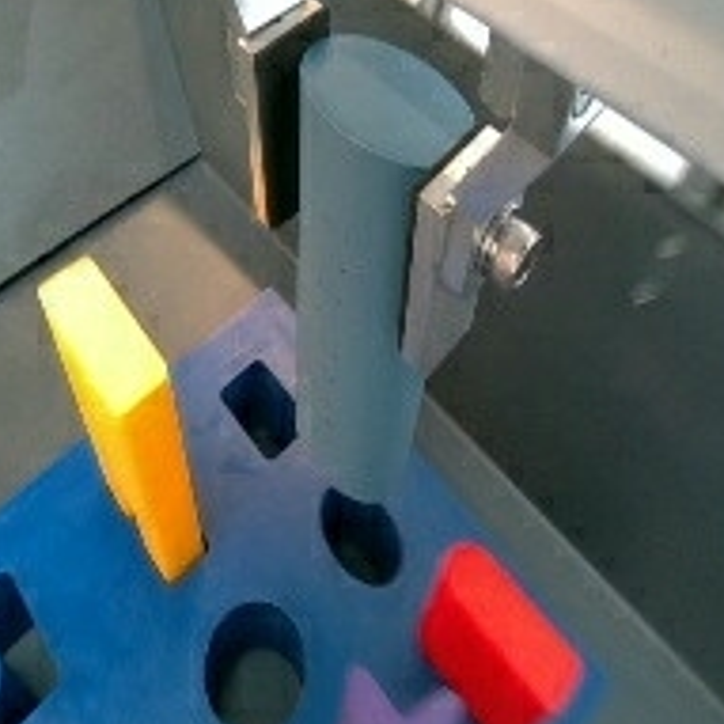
What depth would a depth sensor at the camera report for the surface at (x=699, y=225)?
A. 22.4 inches
B. 10.3 inches
Answer: B. 10.3 inches
Give the depth of the surface at (x=441, y=471) relative to the camera.
A. 6.5 inches
B. 14.0 inches
C. 1.4 inches
D. 3.0 inches
Answer: B. 14.0 inches
I want to know how far the surface at (x=32, y=240) is from the camera.
A. 15.4 inches
B. 8.0 inches
Answer: A. 15.4 inches
